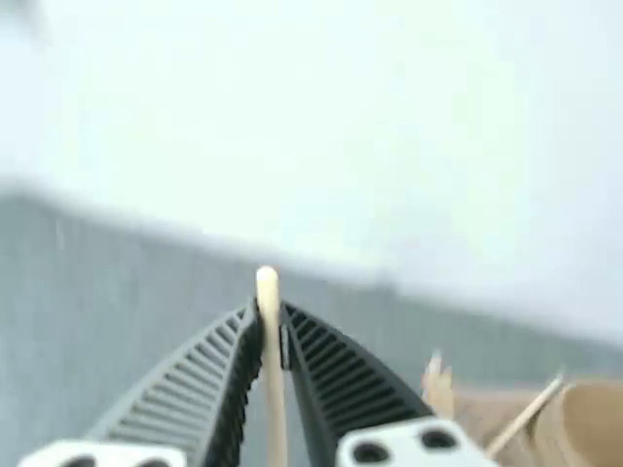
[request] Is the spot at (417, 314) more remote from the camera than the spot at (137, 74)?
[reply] Yes.
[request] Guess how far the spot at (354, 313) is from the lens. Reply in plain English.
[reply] Estimated at 48 cm.
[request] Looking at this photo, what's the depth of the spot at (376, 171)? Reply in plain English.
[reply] Estimated at 44 cm.
